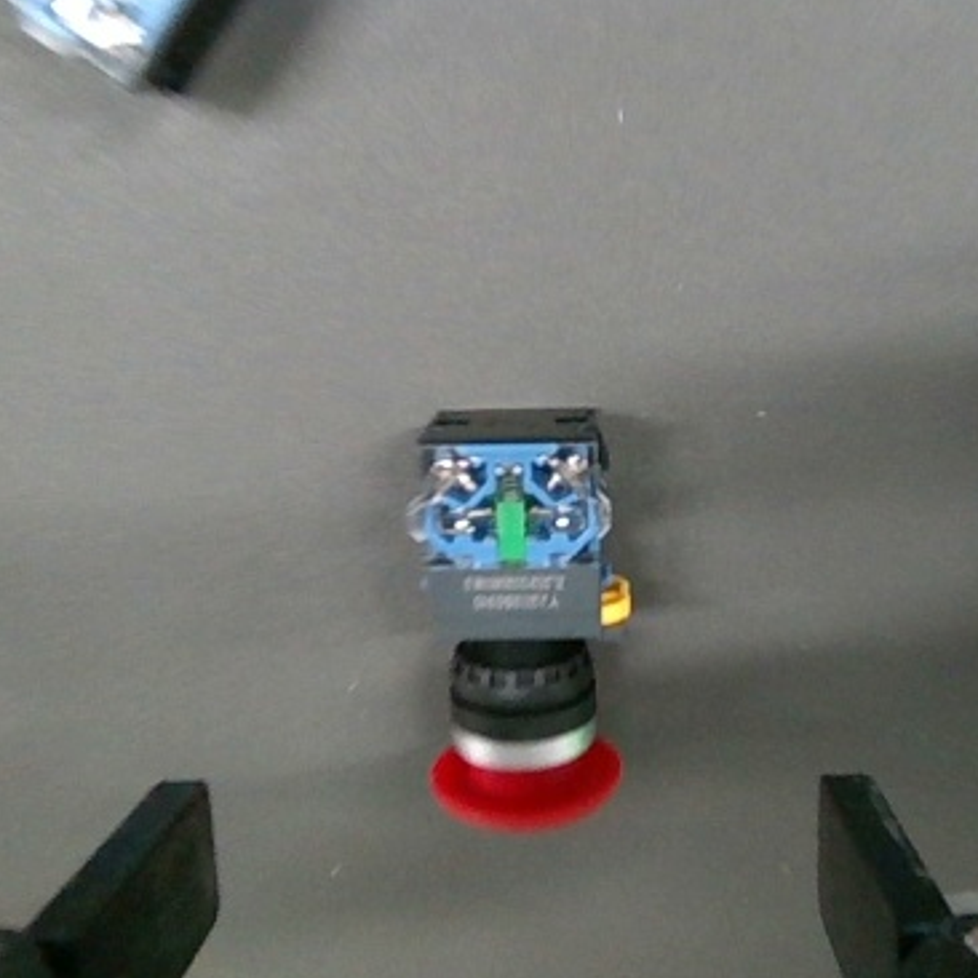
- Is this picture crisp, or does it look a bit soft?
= It looks rather soft and slightly blurry, with fine details hard to make out.
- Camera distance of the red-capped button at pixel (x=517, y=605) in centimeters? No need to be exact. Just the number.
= 20
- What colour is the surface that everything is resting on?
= The surface is grey.
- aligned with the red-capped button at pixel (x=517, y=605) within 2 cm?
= No.
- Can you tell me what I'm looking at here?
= A push-button switch with a red mushroom-shaped cap and a blue and black body lies on a plain surface between two dark gripper fingers, with part of another blue and black object at the top left.
